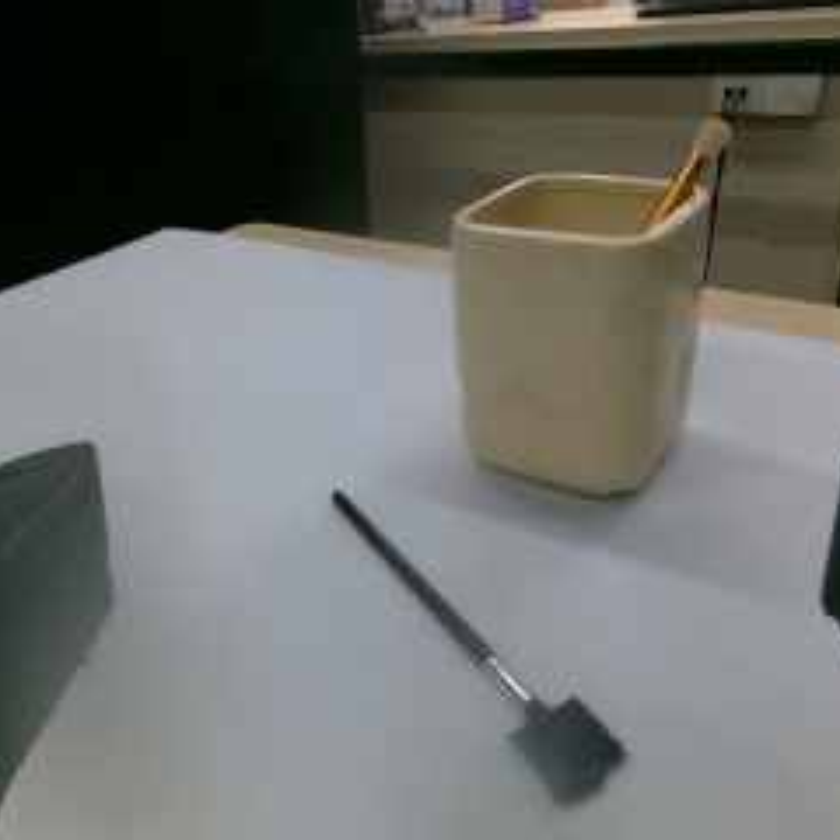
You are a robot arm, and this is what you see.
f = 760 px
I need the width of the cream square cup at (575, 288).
Around 9.3 cm, I'd say.

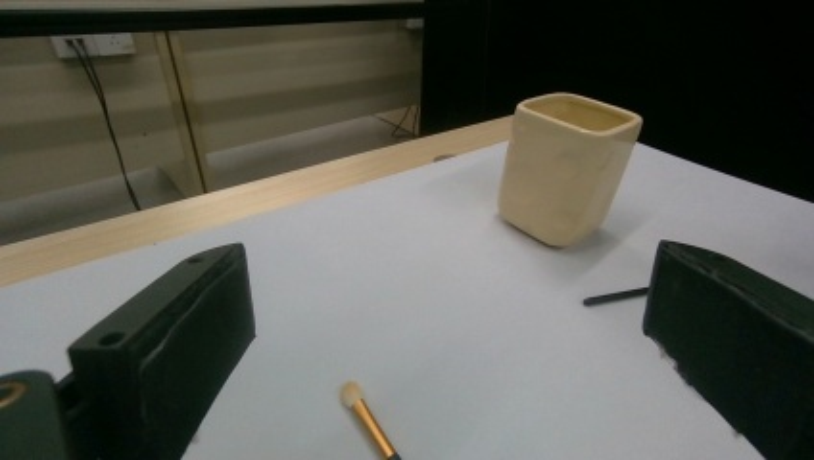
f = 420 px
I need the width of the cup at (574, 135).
Around 9.6 cm, I'd say.

